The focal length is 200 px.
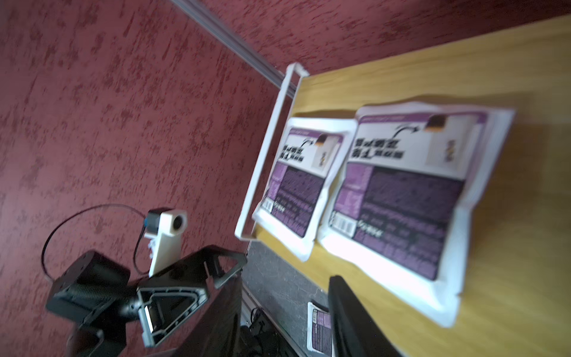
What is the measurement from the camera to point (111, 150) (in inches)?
20.38

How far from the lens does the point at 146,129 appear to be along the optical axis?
55.8 cm

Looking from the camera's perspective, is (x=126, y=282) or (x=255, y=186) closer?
(x=255, y=186)

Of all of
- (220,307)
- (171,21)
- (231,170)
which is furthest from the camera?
(231,170)

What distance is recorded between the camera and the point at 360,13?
423mm

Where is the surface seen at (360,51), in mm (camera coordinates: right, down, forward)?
(209, -303, 527)

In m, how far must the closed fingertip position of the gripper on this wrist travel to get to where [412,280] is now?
0.078

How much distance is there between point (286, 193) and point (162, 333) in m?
0.208

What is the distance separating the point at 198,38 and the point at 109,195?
1.593 ft

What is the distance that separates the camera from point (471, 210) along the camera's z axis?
0.338 feet

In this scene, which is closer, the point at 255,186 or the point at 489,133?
the point at 489,133

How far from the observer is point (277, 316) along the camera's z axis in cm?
60.1

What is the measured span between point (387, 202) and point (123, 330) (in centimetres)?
40.5

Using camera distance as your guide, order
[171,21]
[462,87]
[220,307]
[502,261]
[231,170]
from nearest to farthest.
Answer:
1. [220,307]
2. [502,261]
3. [462,87]
4. [171,21]
5. [231,170]

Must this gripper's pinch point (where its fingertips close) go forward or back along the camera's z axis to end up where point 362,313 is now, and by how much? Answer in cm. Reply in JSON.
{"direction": "back", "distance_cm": 2.3}

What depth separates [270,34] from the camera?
0.586m

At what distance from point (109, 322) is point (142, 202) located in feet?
1.156

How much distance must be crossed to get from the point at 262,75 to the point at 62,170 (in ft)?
2.059

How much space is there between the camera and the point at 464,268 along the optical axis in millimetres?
101

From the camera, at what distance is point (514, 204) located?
0.104m

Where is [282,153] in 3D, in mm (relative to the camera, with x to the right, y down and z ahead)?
(1, -23, 233)

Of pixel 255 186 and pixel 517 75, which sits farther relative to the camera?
pixel 255 186

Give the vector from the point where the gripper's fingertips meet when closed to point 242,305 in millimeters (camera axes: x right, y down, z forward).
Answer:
(-141, 386, 620)

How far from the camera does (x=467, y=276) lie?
0.360 ft

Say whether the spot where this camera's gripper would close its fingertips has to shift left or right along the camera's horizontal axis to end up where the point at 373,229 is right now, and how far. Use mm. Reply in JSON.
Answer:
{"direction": "right", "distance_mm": 62}

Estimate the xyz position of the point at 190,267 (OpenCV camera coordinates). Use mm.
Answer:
(-143, 134, 311)

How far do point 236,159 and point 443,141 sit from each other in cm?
68.4
